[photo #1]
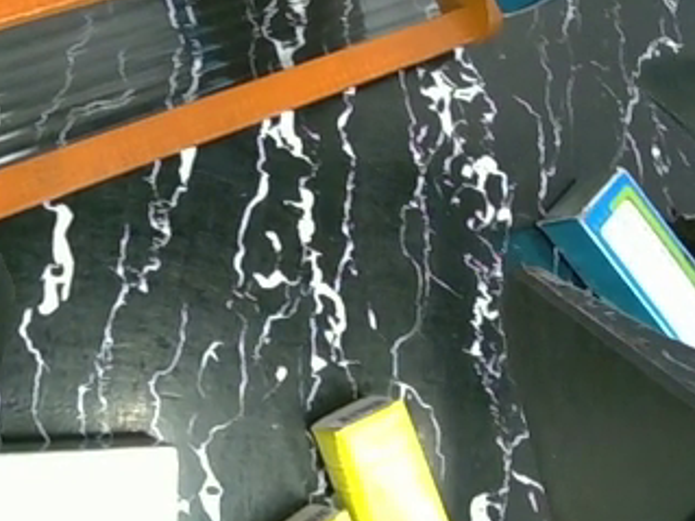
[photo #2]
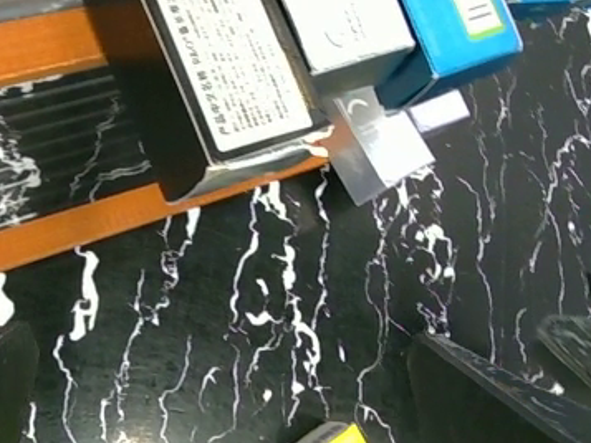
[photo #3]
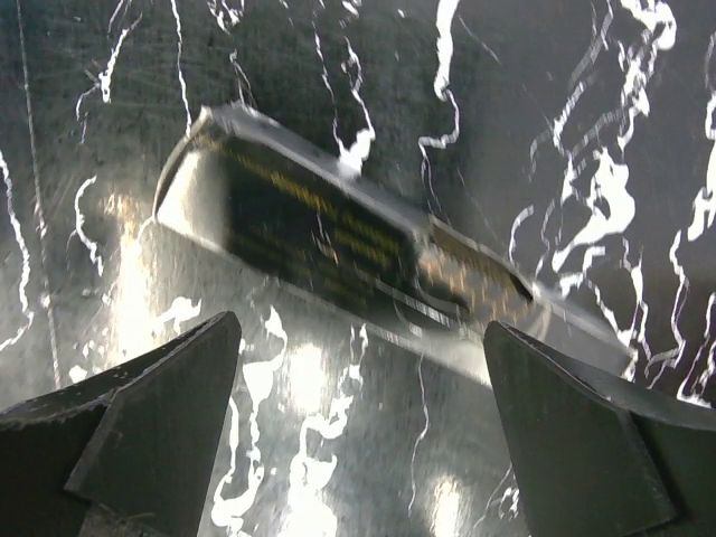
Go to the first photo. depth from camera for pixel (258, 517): about 430 millimeters
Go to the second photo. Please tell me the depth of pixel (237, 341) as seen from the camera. about 396 millimeters
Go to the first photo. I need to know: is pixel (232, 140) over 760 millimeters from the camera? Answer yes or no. no
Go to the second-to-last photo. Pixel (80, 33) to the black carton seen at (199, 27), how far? about 54 millimeters
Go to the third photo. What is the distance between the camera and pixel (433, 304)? about 162 millimeters
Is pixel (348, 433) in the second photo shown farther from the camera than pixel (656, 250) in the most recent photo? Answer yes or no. yes
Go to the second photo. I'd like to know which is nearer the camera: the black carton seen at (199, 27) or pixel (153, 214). the black carton seen at (199, 27)
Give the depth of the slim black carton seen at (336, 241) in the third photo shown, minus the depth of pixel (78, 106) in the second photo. -240 millimeters
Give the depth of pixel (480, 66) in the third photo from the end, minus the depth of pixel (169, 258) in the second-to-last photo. 126 millimeters
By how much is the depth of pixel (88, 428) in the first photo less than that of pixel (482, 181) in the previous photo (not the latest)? 115 millimeters
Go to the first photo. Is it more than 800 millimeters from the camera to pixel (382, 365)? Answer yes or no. no
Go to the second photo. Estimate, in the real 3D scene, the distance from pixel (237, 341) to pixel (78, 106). about 174 millimeters
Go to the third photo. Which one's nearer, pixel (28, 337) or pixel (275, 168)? pixel (275, 168)
